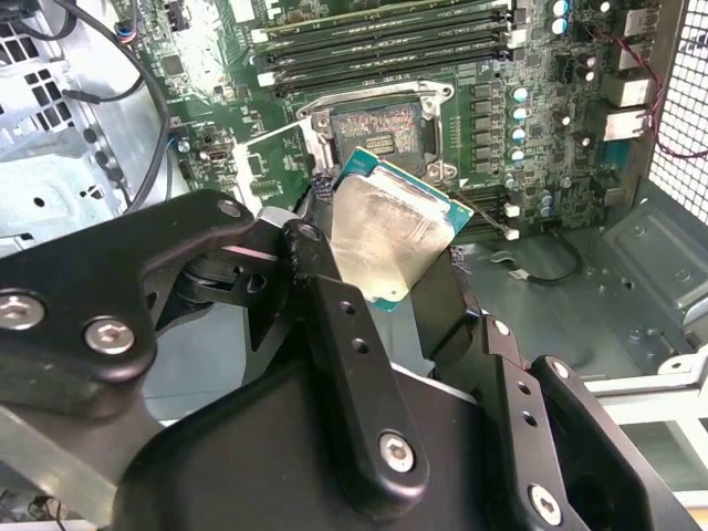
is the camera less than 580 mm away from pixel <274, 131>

Yes

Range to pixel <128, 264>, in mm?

74 mm from the camera.

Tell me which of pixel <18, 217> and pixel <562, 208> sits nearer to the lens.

Pixel <18, 217> sits closer.

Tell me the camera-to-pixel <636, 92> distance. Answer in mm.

That's 251 mm.

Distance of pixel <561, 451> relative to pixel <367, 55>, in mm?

approx 241 mm

